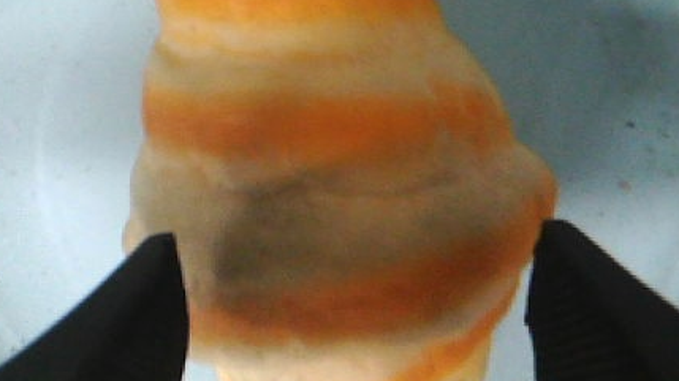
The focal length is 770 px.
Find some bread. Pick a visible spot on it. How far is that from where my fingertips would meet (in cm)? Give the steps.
Where the fingertips would meet: pixel (368, 286), depth ~ 11.7 cm
Bread: pixel (345, 187), depth ~ 13.2 cm
Ahead = object depth - fingertip depth = 13.2 - 11.7 = 1.5 cm
Right of the fingertips ~ -0.4 cm
Down from the fingertips ~ -1.3 cm
Distance = sqrt(ahead**2 + right**2 + down**2) = sqrt(1.5**2 + (-0.4)**2 + (-1.3)**2) = 2.0 cm
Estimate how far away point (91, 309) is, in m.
0.090
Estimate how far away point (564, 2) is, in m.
0.185
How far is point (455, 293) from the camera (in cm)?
13.3
